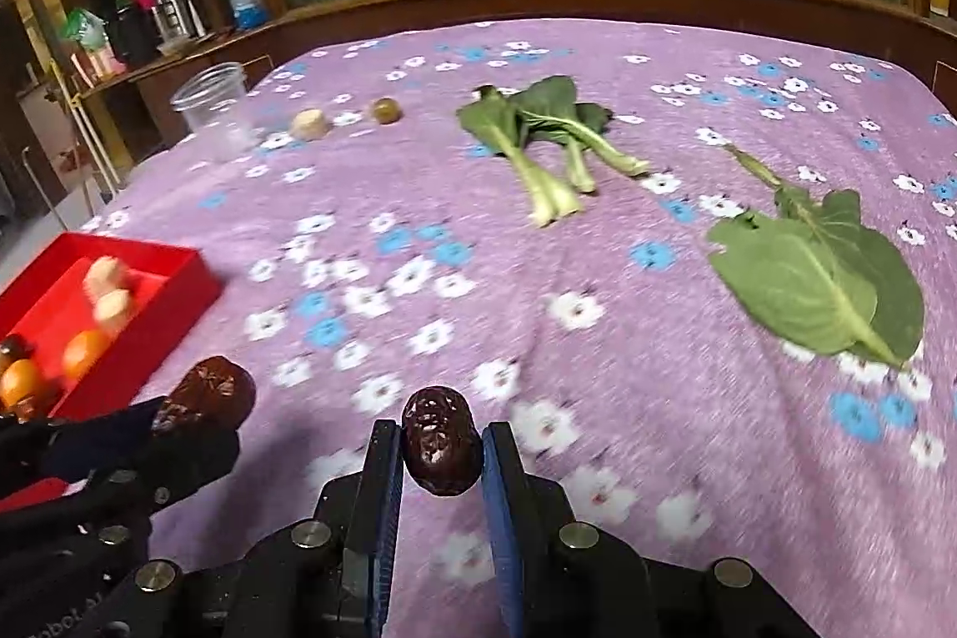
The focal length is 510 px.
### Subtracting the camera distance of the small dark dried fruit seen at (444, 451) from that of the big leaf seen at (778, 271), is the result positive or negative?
positive

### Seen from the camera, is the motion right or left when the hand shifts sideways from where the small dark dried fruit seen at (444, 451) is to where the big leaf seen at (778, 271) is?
right

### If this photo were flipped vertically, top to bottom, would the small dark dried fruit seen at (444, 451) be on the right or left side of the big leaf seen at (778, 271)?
left

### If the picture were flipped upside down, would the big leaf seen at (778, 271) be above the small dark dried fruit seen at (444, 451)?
no

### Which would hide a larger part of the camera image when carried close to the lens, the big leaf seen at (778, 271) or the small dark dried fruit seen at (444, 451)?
the big leaf

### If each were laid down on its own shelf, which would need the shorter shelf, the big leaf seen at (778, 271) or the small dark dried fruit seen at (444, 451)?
the small dark dried fruit

